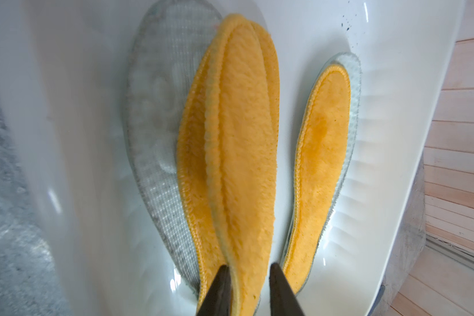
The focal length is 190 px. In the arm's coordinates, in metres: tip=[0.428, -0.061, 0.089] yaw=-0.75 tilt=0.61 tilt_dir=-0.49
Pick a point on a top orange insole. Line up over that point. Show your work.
Top orange insole: at (243, 154)
Going straight down, the gripper lands at: (251, 272)
Error right in the picture ≈ 0.006 m, after correcting for the viewing angle (in raw pixels, the point is left of the landing spot)
Error up in the picture ≈ 0.052 m
Picture right, in the arm's axes = (cos(yaw), sin(yaw)) = (cos(-0.75), sin(-0.75)) = (0.732, -0.682)
Picture up, in the arm's axes = (-sin(yaw), cos(yaw)) = (0.682, 0.732)
Move = error right · picture right + error up · picture up = 0.006 · (0.732, -0.682) + 0.052 · (0.682, 0.732) = (0.040, 0.034) m
Target = tip + move = (0.428, -0.061) + (0.040, 0.034) = (0.468, -0.027) m
Length of the move = √(0.040² + 0.034²) = 0.052 m
Lined up before the move (within 0.02 m)? 0.052 ≥ 0.02, so no
